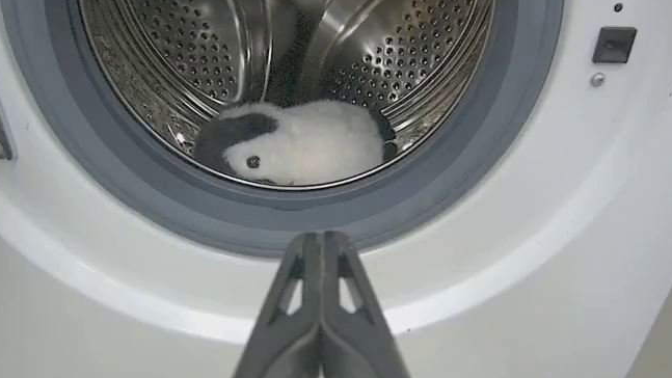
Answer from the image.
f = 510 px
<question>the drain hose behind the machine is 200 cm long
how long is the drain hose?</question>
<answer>the drain hose is 200 cm long.</answer>
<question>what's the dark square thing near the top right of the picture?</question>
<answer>it looks like the door latch on the front of a washing machine.</answer>
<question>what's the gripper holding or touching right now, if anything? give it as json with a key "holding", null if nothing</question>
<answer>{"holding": null}</answer>
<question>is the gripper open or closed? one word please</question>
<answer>closed</answer>
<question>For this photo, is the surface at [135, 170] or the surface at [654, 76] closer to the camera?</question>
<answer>surface at [654, 76]</answer>
